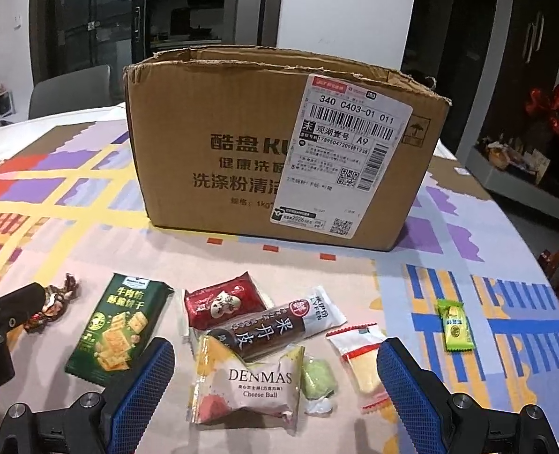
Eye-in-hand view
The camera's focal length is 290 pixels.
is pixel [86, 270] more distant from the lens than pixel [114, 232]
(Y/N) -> N
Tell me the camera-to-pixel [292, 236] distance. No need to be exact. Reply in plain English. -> 0.26 meters from the camera.
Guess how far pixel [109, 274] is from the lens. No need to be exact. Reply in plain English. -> Somewhere near 0.21 meters.
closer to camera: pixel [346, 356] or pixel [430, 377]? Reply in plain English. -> Pixel [430, 377] sits closer.
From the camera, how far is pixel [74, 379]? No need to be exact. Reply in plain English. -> Roughly 0.13 meters.
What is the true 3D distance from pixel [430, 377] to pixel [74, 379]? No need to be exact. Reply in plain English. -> About 0.20 meters.
